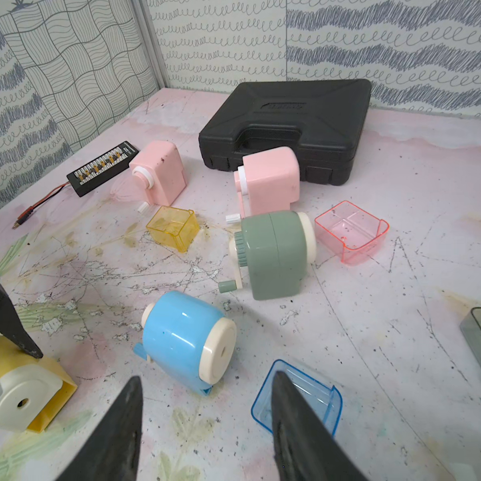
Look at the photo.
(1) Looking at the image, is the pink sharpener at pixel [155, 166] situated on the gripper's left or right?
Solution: Left
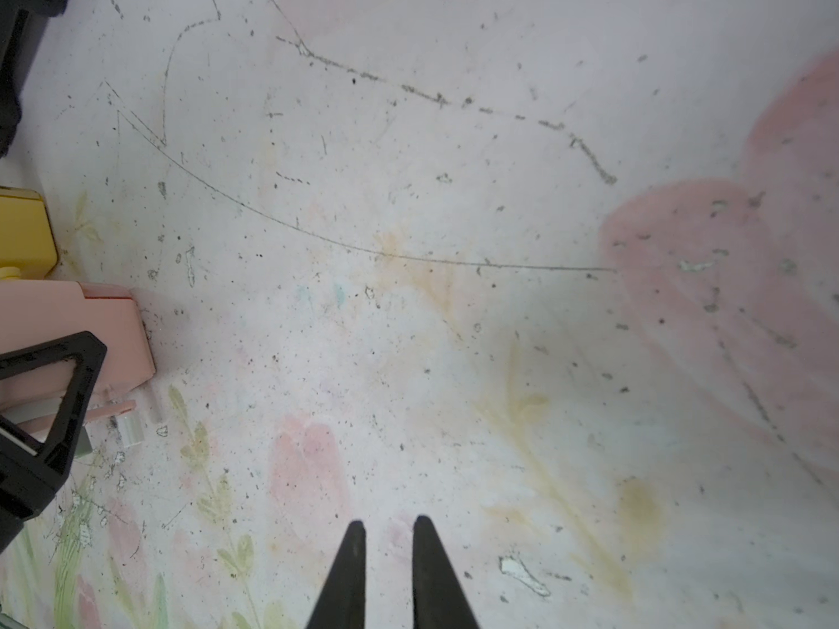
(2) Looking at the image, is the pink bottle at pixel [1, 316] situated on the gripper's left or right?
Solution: Left
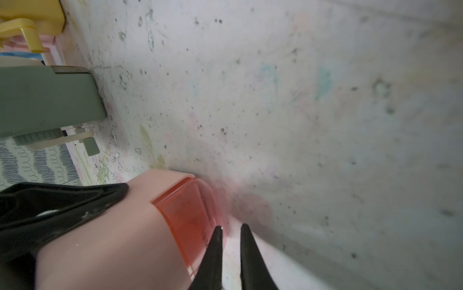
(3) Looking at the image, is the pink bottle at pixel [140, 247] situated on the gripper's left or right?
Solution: Left
